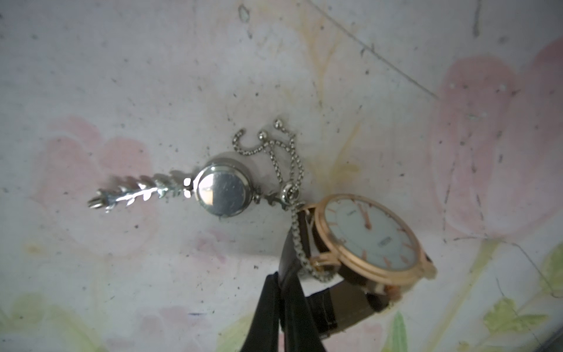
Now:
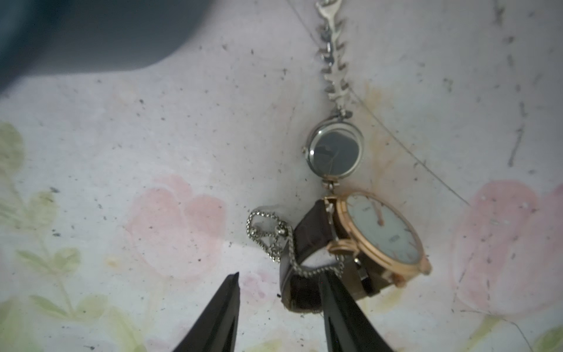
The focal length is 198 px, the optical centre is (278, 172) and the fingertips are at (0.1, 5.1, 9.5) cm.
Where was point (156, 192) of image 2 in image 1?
[57, 144]
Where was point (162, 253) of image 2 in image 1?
[89, 225]
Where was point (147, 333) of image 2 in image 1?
[104, 332]
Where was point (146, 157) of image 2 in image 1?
[31, 96]
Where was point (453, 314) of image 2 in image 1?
[446, 246]
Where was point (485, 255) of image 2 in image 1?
[468, 163]
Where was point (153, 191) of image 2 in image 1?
[54, 143]
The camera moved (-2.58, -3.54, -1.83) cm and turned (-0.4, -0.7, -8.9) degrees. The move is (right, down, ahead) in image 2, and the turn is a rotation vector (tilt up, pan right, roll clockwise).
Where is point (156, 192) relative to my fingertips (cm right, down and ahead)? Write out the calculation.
Same point in image 1: (57, 144)
Lens distortion: small
With the camera's turn undone = (57, 144) rotated by (0.4, 0.7, 8.9) degrees = (69, 110)
Disparity in x = 69 - 156 = -87 px
Pixels from centre = 69 - 278 = -209 px
Depth = (focal length × move right - pixels from centre × move ahead) / disparity = (198 × (-2.58) - (-209) × (-1.83)) / (-87) = (-510.84 - 382.47) / (-87) = -893.31 / (-87) = 10.3 cm
Right of the camera = (x - centre x) × depth / focal length = (156 - 278) × 10.3 / 198 = -6.3 cm
Down from the camera = (y - centre y) × depth / focal length = (192 - 172) × 10.3 / 198 = 1.0 cm
From the fingertips = (right, down, depth) - fingertips = (-6.3, 1.0, 10.3) - (0.1, 5.1, 9.5) = (-6.4, -4.1, 0.8) cm
Would closing now pinch that exact spot? no
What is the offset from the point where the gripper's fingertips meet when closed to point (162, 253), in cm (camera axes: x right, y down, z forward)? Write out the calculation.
Same point in image 1: (89, 225)
Lens distortion: small
With the camera's turn undone = (89, 225) rotated by (0.4, 0.7, 8.9) degrees = (88, 194)
Disparity in x = 88 - 162 = -74 px
Pixels from centre = 88 - 278 = -190 px
Depth = (focal length × move right - pixels from centre × move ahead) / disparity = (198 × (-2.58) - (-190) × (-1.83)) / (-74) = (-510.84 - 347.7) / (-74) = -858.54 / (-74) = 11.6 cm
Right of the camera ≈ -6.8 cm
Down from the camera ≈ 4.4 cm
From the fingertips = (right, down, depth) - fingertips = (-6.8, 4.4, 11.6) - (0.1, 5.1, 9.5) = (-6.9, -0.7, 2.1) cm
Would closing now pinch that exact spot? no
